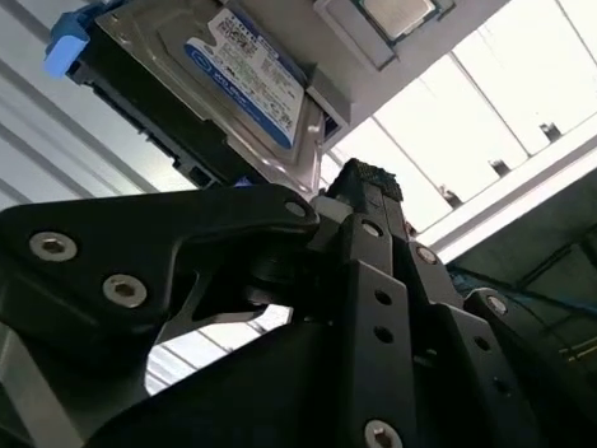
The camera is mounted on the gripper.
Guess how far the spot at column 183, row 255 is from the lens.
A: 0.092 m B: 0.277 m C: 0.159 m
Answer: A
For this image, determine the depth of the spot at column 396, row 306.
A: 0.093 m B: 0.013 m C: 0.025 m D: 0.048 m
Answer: A
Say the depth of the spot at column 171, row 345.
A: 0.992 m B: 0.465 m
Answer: B
